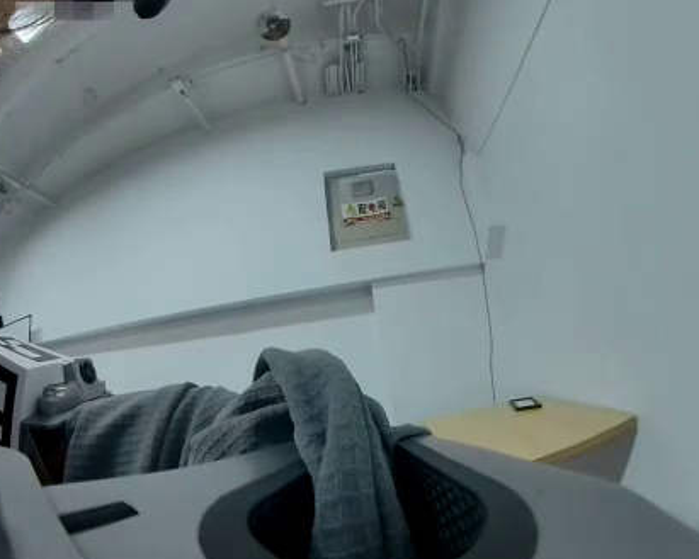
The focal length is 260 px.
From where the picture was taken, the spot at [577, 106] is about 592 mm away.
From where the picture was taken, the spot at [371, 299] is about 1456 mm away.
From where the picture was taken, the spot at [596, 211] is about 617 mm away.
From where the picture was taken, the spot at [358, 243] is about 1469 mm away.
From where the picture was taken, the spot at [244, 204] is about 1601 mm away.
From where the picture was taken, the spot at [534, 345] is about 1006 mm away.
